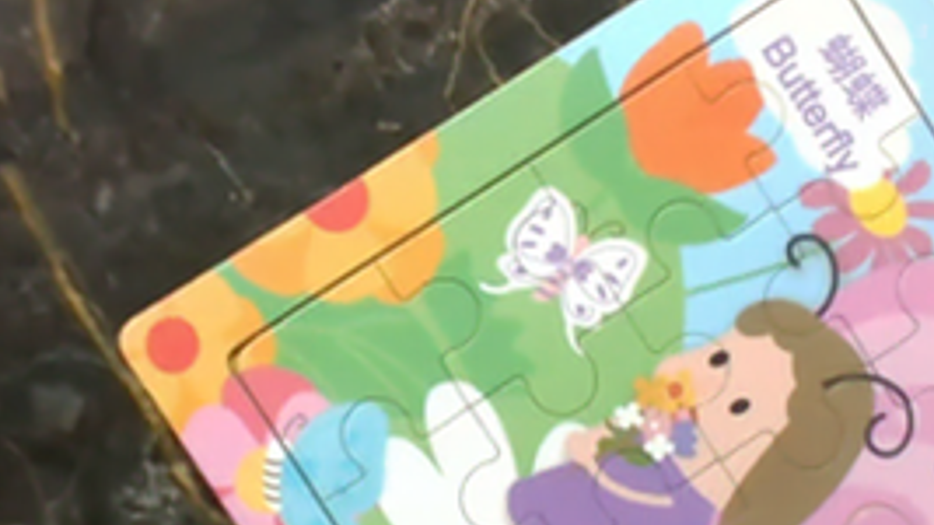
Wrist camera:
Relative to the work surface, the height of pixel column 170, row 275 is 0 centimetres.
